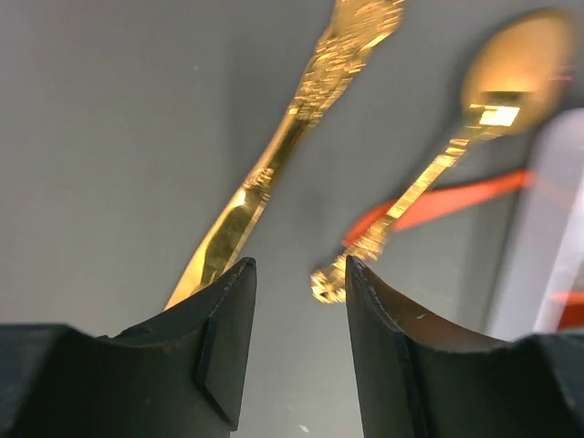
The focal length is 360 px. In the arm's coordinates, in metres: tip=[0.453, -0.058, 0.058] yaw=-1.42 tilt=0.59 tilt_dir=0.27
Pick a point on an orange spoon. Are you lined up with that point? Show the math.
Orange spoon: pixel (434, 204)
Spot straight below the gripper: (304, 238)
Error right in the picture ≈ 0.063 m
Error up in the picture ≈ 0.019 m
Picture right, in the arm's axes = (cos(yaw), sin(yaw)) = (cos(-1.42), sin(-1.42)) = (0.150, -0.989)
Picture up, in the arm's axes = (-sin(yaw), cos(yaw)) = (0.989, 0.150)
Move = error right * picture right + error up * picture up = 0.063 * (0.150, -0.989) + 0.019 * (0.989, 0.150) = (0.028, -0.059) m
New position = tip + move = (0.453, -0.058) + (0.028, -0.059) = (0.481, -0.117) m
Distance to move = sqrt(0.028^2 + (-0.059)^2) = 0.065 m
Lined up (within 0.02 m)? 0.065 >= 0.02, so no
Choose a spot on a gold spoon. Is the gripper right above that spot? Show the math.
Gold spoon: pixel (512, 87)
Spot straight below the gripper: (304, 238)
Error right in the picture ≈ 0.085 m
Error up in the picture ≈ 0.071 m
Picture right, in the arm's axes = (cos(yaw), sin(yaw)) = (cos(-1.42), sin(-1.42)) = (0.150, -0.989)
Picture up, in the arm's axes = (-sin(yaw), cos(yaw)) = (0.989, 0.150)
Move = error right * picture right + error up * picture up = 0.085 * (0.150, -0.989) + 0.071 * (0.989, 0.150) = (0.083, -0.073) m
New position = tip + move = (0.453, -0.058) + (0.083, -0.073) = (0.536, -0.131) m
Distance to move = sqrt(0.083^2 + (-0.073)^2) = 0.111 m
Lined up (within 0.02 m)? 0.111 >= 0.02, so no
